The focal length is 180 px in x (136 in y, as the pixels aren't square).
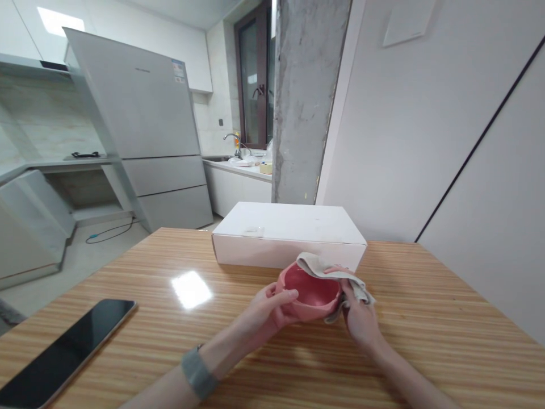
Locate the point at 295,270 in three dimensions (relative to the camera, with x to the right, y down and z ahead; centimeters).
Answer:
(4.6, 17.3, 35.8)

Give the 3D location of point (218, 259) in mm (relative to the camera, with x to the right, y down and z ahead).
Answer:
(-137, 186, 456)

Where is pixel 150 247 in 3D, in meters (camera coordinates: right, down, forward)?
(-0.361, 0.169, 0.532)

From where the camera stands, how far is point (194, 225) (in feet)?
5.51

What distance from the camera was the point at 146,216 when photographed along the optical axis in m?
1.49

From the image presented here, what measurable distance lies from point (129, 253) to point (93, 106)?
1249 mm

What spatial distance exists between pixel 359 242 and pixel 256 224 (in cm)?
24.6

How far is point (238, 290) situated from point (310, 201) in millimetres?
522

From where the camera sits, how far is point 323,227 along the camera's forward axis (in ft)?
1.45

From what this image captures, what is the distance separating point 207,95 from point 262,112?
848mm

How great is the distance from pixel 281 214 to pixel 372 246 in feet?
1.04

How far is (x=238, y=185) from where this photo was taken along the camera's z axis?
4.587 ft

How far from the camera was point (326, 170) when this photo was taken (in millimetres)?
721

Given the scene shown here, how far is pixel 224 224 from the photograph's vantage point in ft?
1.48

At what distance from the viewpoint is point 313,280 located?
0.33 m

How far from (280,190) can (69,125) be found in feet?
7.25

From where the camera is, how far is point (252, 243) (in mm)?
403

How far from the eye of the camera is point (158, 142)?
1.25m
